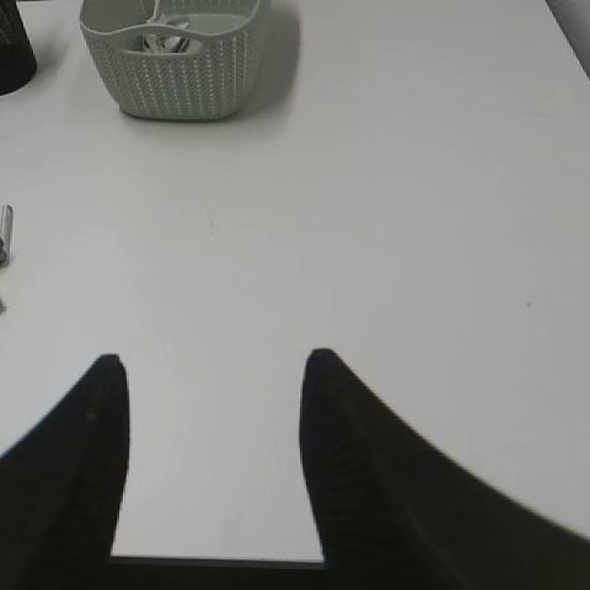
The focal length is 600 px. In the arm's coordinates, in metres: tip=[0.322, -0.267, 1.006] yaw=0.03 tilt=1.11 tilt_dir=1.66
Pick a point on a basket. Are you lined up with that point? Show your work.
Basket: at (202, 82)
Where the gripper would land if lowered vertically: below the picture
Gap right in the picture ≈ -0.025 m
Gap up in the picture ≈ 0.372 m
Picture right, in the arm's axes = (cos(yaw), sin(yaw)) = (cos(0.03), sin(0.03)) = (1.000, 0.030)
Picture up, in the arm's axes = (-sin(yaw), cos(yaw)) = (-0.030, 1.000)
Move = gap right × picture right + gap up × picture up = -0.025 × (1.000, 0.030) + 0.372 × (-0.030, 1.000) = (-0.036, 0.371) m
Target = tip + move = (0.322, -0.267) + (-0.036, 0.371) = (0.286, 0.104) m
Distance to move = √((-0.036)² + 0.371²) = 0.373 m
Lined up (within 0.02 m)? 0.373 ≥ 0.02, so no
